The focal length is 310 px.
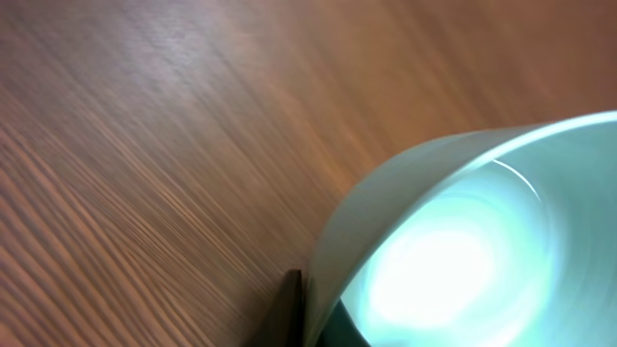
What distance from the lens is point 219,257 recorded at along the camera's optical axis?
0.196 m

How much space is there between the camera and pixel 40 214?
0.558ft

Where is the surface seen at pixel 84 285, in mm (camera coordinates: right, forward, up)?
(-129, 178, -64)

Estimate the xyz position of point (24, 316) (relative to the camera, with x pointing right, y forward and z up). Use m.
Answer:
(-0.157, 0.172, -0.079)

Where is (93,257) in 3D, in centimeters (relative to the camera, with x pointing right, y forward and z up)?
(-12.4, 17.8, -4.8)

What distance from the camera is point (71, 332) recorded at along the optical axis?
7.00 inches

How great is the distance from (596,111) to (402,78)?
190 millimetres

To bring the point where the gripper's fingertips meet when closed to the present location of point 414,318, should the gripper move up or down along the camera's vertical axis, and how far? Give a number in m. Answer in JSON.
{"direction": "down", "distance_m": 0.029}

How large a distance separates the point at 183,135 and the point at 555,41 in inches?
11.69

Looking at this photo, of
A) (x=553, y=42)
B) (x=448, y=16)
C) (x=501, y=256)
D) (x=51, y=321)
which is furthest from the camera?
(x=553, y=42)

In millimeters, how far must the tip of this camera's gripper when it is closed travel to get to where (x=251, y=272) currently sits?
117

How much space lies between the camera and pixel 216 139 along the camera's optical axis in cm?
19.1

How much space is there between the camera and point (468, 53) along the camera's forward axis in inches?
9.16

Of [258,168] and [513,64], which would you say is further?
[513,64]

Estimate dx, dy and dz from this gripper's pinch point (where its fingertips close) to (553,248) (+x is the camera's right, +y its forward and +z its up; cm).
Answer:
(10.4, 3.5, 0.3)

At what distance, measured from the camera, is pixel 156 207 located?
18.5 cm

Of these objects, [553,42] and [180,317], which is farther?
[553,42]

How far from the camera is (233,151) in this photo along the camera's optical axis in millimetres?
194

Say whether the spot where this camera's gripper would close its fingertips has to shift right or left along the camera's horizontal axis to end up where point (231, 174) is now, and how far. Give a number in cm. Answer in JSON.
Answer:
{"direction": "left", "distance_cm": 4.7}

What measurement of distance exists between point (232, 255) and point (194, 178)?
54 millimetres

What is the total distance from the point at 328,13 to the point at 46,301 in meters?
0.240

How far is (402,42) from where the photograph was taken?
0.717ft

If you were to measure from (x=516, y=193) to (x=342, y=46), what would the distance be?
0.138 metres

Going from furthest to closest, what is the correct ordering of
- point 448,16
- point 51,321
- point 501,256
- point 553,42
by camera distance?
point 553,42 > point 448,16 > point 51,321 > point 501,256

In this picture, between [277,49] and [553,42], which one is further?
[553,42]

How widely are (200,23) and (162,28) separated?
0.021m

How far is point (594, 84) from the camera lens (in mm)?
267
